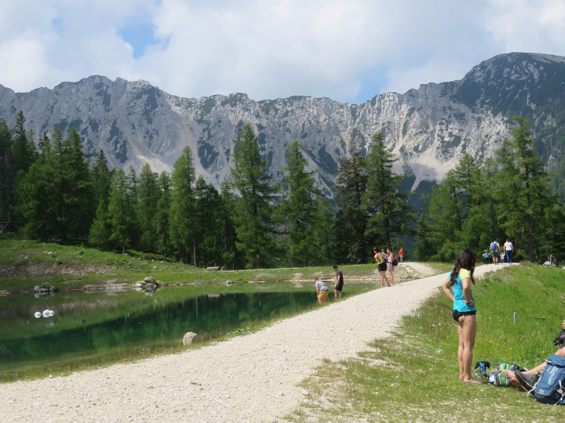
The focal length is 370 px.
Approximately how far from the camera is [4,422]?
6.21 m

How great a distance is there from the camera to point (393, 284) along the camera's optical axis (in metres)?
27.0

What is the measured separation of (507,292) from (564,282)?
10.7 meters

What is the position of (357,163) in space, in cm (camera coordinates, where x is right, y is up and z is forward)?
(1125, 725, 5616)

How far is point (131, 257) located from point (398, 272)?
37.4m

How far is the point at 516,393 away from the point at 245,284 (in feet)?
126

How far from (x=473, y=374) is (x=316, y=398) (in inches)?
144

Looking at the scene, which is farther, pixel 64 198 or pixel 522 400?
pixel 64 198

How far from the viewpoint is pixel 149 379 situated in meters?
8.48

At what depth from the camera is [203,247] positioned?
61906mm

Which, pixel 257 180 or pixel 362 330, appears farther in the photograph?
pixel 257 180

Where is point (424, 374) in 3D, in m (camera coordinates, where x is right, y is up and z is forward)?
(3.13, -3.58, 8.25)

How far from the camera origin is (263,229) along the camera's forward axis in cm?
5284

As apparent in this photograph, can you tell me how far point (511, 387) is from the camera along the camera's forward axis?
7469 millimetres

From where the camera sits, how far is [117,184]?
6256 centimetres

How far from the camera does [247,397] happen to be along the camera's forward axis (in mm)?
6965

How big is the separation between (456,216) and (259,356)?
55435 millimetres

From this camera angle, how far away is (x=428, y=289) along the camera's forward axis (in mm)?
21547

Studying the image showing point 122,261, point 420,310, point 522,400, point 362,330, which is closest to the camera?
point 522,400

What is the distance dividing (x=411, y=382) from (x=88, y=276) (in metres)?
49.7

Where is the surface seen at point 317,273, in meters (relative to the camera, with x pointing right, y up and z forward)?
(4.05, -7.21, 43.59)

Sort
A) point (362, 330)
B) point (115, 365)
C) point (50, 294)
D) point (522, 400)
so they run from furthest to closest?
1. point (50, 294)
2. point (362, 330)
3. point (115, 365)
4. point (522, 400)

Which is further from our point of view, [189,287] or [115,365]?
[189,287]
